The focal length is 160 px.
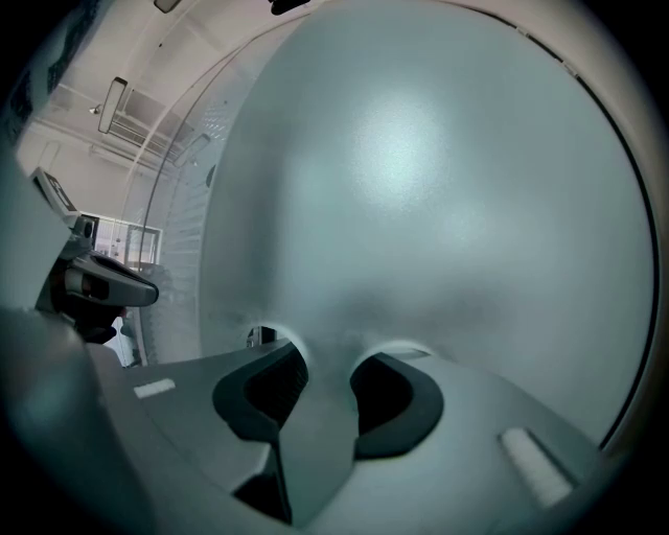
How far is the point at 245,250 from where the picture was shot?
0.14 metres

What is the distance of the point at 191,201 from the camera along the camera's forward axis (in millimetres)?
190

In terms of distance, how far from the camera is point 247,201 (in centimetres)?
14.6

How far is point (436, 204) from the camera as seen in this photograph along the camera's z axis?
0.12m
